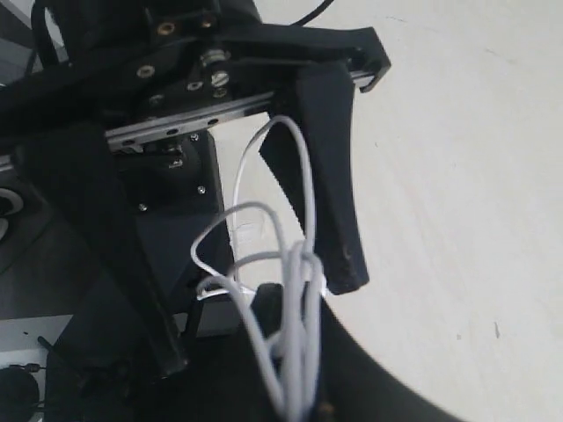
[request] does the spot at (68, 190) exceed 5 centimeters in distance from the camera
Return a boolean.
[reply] True
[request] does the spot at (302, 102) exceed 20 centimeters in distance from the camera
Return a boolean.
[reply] False
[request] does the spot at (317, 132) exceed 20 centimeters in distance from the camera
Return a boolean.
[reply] False
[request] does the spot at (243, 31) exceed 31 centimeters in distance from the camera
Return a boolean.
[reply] False
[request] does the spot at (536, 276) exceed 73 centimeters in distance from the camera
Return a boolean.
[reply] False
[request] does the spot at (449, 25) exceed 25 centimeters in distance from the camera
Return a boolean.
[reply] True
